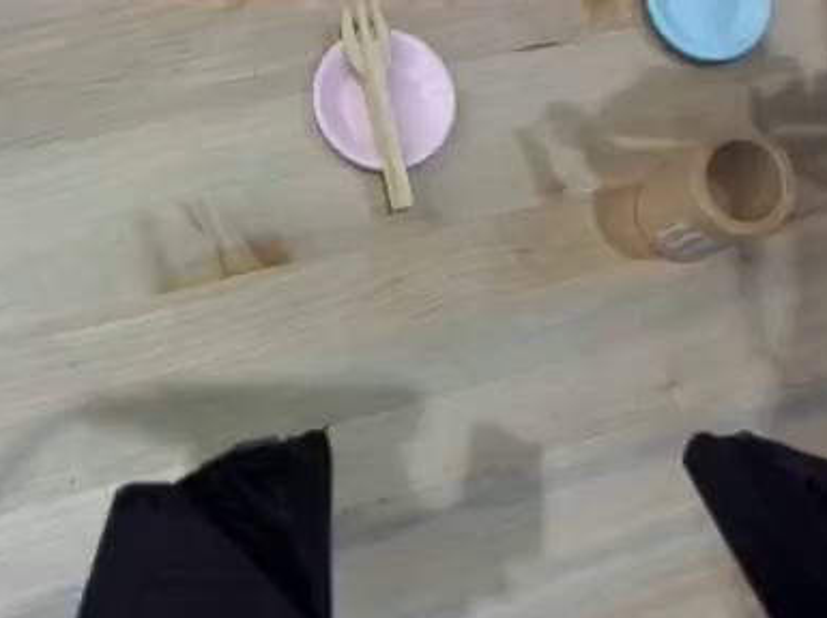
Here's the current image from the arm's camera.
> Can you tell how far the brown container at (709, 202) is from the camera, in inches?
15.7 in
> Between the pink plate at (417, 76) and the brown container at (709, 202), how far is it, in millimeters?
169 mm
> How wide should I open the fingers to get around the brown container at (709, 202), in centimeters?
5.7 cm
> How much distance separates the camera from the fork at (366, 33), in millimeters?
430 mm
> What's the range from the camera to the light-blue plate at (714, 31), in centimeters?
46.3 cm
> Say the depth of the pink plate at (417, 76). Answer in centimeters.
43.5 cm
